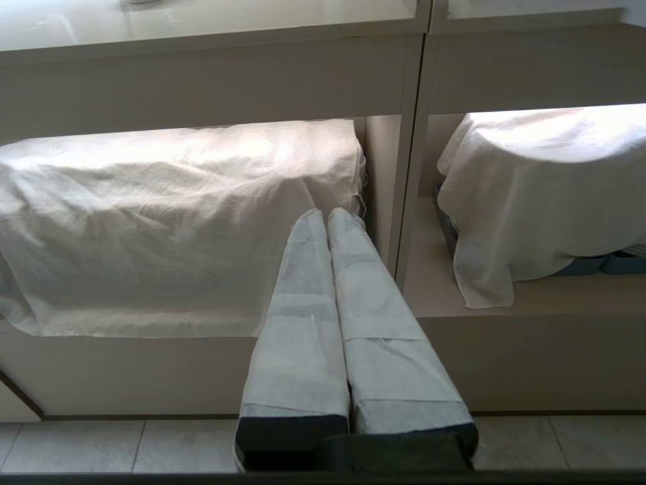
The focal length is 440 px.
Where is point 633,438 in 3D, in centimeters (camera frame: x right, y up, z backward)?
(70.0, -44.3, -103.6)

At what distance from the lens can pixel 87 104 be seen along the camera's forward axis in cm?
48.9

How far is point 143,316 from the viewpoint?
79.4cm

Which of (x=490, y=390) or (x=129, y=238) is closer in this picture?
(x=129, y=238)

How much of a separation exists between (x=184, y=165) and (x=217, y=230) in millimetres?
145

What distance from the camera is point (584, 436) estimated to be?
1.038 metres

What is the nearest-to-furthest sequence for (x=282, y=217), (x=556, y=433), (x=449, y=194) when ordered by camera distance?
1. (x=282, y=217)
2. (x=449, y=194)
3. (x=556, y=433)

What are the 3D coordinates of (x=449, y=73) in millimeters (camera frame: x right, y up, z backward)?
(136, 183, -488)

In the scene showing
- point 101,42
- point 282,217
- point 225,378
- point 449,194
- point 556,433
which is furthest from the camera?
point 556,433

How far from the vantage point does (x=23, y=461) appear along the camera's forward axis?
0.994 m

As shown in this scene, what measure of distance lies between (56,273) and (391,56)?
0.709 m

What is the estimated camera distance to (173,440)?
1.027 metres

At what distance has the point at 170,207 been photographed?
29.75 inches

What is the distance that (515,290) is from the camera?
82.5 centimetres

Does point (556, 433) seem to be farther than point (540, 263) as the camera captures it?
Yes

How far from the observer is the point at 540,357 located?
890 mm

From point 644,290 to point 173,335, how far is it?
33.73 inches

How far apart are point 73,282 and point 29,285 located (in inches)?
3.37

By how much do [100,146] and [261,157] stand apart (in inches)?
12.87

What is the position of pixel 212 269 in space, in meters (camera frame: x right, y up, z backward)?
(-0.201, -0.049, -0.779)

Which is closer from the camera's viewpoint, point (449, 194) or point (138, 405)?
point (449, 194)

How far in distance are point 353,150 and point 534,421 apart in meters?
0.788

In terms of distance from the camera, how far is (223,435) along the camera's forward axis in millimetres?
1038
